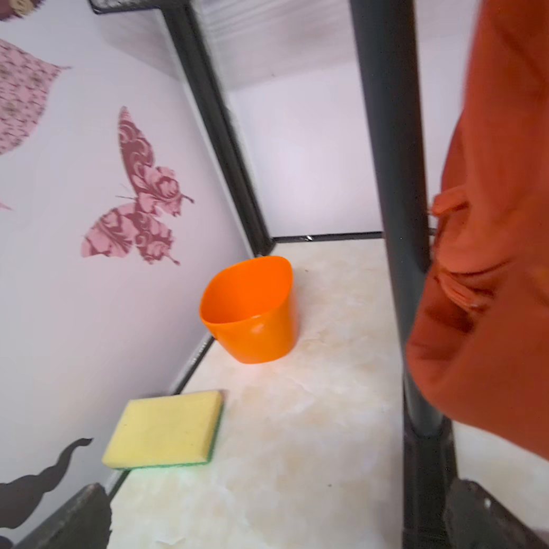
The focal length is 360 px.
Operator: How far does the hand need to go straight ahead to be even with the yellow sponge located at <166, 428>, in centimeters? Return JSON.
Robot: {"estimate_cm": 20.6}
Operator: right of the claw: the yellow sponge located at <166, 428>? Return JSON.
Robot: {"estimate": false}
